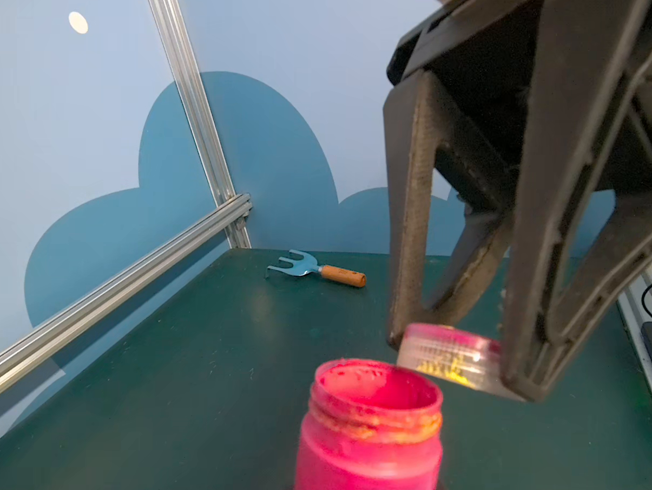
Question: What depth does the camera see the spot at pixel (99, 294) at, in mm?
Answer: 540

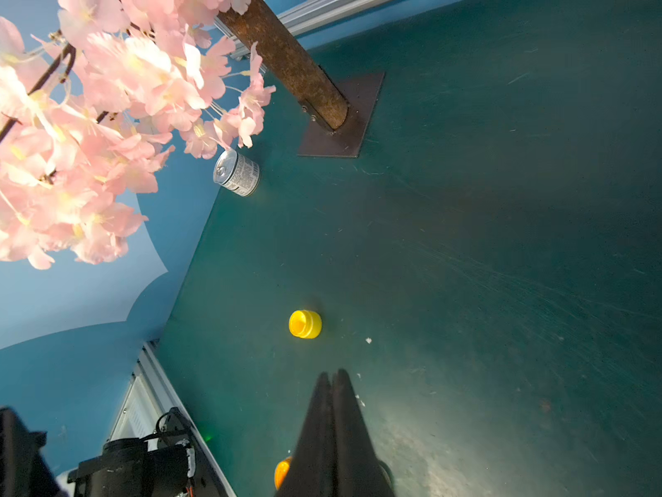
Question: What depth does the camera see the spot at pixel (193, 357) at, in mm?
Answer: 543

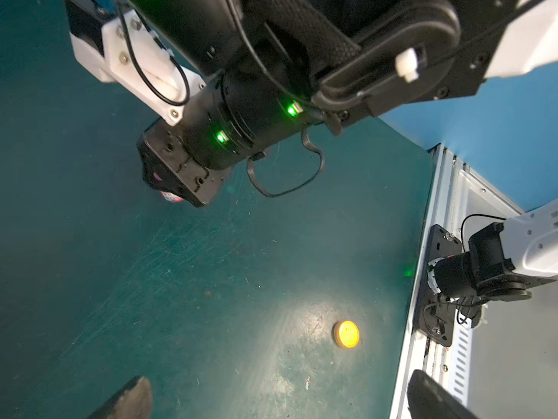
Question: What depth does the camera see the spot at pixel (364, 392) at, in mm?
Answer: 322

